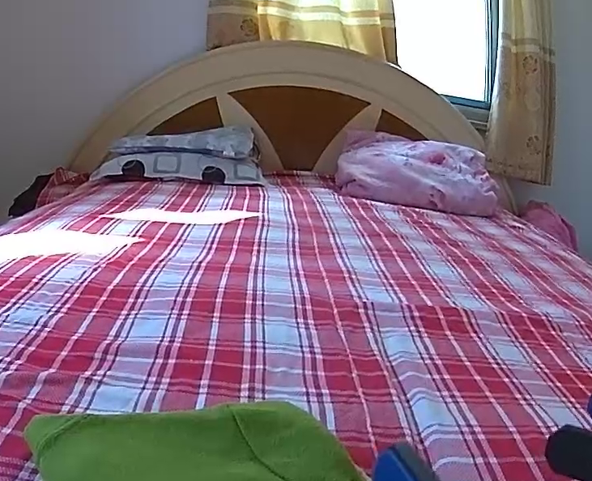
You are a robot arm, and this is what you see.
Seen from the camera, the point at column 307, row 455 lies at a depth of 33 centimeters.
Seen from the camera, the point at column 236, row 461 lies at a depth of 31 centimeters.
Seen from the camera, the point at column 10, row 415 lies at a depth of 37 centimeters.
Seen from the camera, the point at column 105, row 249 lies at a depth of 85 centimeters.
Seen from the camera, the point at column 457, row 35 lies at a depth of 206 centimeters.
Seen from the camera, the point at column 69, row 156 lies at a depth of 193 centimeters.
